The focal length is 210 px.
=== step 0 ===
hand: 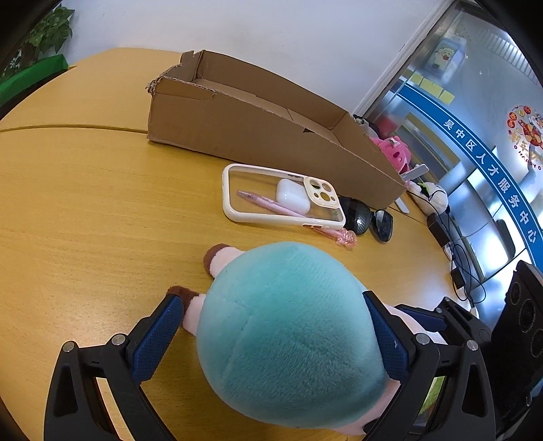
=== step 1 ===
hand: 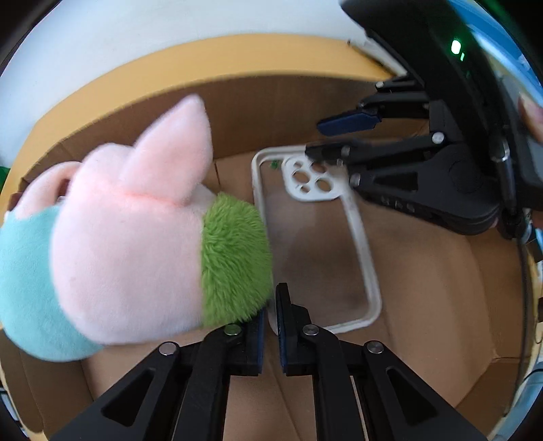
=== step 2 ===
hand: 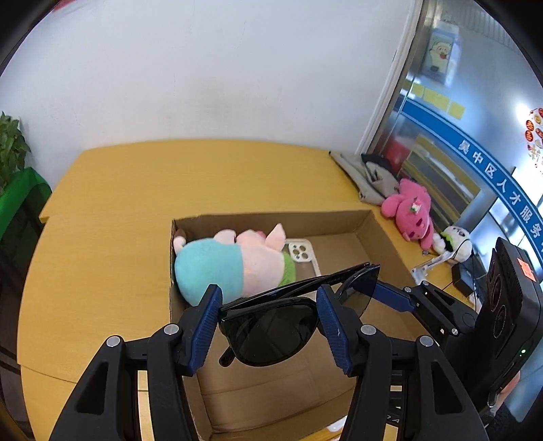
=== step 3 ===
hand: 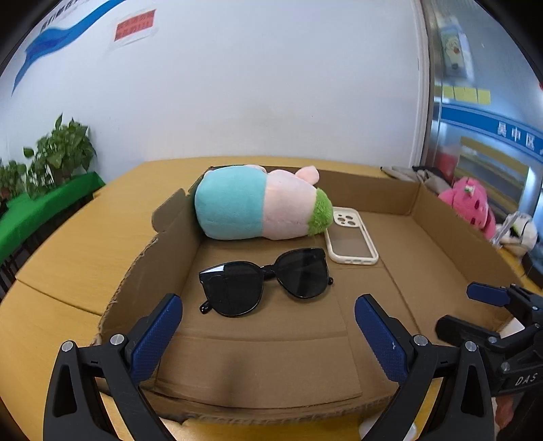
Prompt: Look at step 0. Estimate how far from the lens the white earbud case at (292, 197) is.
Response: 234 millimetres

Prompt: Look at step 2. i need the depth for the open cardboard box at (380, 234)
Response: 452 millimetres

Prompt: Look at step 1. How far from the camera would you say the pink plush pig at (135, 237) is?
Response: 60 millimetres

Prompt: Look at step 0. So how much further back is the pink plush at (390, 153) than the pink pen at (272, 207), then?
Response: 371 millimetres

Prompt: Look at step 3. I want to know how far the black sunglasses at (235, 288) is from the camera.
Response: 191 millimetres

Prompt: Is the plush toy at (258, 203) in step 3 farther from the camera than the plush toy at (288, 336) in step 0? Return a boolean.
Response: True

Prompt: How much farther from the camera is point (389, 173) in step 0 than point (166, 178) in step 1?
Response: 330 millimetres

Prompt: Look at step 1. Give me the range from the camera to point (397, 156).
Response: 108 millimetres

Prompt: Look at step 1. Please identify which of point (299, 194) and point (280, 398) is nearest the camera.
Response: Point (280, 398)

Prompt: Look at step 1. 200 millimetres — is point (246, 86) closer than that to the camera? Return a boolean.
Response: True

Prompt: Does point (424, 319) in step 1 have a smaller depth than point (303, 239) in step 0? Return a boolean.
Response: True

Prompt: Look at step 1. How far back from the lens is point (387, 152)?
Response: 112 millimetres

